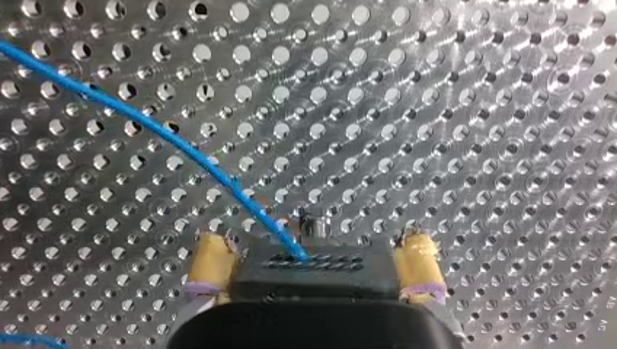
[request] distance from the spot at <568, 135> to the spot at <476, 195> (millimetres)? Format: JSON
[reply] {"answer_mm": 71}
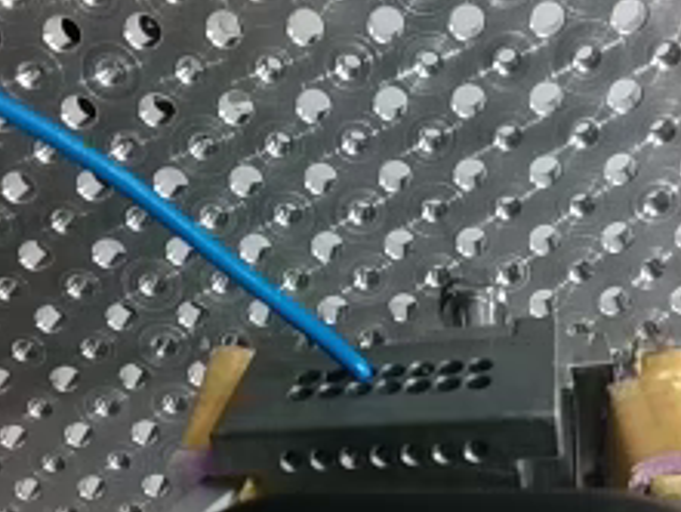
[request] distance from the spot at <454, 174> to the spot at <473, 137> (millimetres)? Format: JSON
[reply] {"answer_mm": 13}
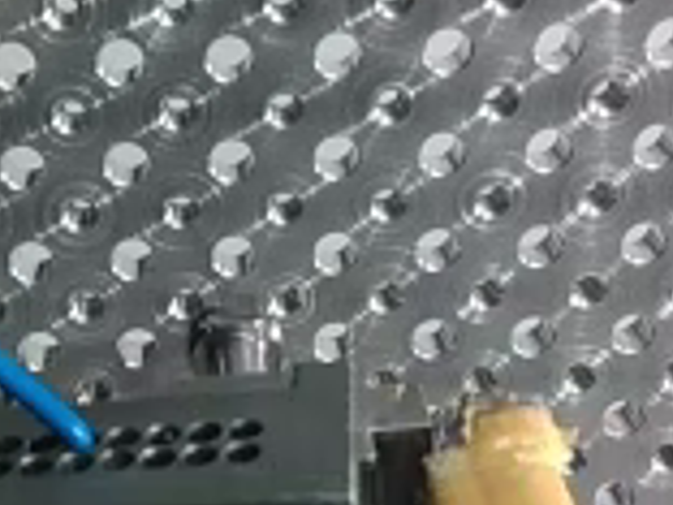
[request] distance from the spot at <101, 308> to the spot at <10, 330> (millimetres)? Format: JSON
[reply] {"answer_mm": 22}
